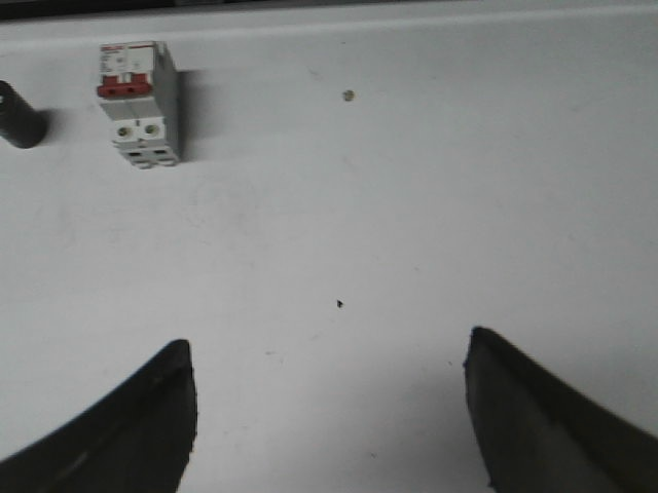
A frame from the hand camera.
What is the true 3D distance from the spot at pixel x=586, y=45 to the spot at pixel x=26, y=62, in mm? Leave out the unit.
=> 450
Work out how far the spot at pixel x=586, y=45 is from the camera's viewpoint. [mm] Leave out the unit.
=> 420
i need the depth for the spot at pixel x=61, y=139
[mm] Leave out the unit.
=> 383
how far away is the spot at pixel x=26, y=62 from the camera in this shot
[mm] Leave out the unit.
=> 400
camera to the spot at pixel x=130, y=23 distance pls
[mm] Leave out the unit.
=> 411
the spot at pixel x=56, y=306 further than 900 millimeters from cam
=> no
